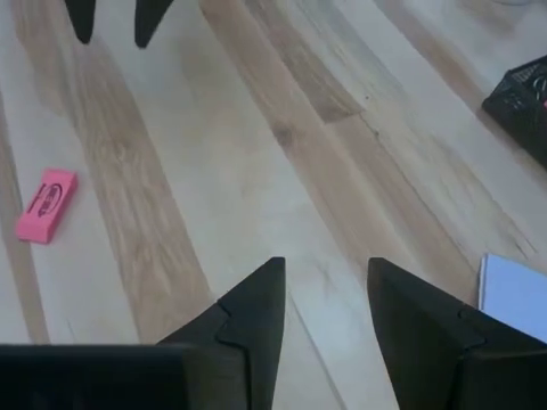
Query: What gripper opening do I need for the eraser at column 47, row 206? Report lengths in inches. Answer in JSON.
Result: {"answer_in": 0.8}
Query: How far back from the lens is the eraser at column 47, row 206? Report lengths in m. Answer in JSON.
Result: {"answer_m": 0.234}
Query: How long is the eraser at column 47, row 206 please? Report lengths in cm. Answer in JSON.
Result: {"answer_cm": 5.0}
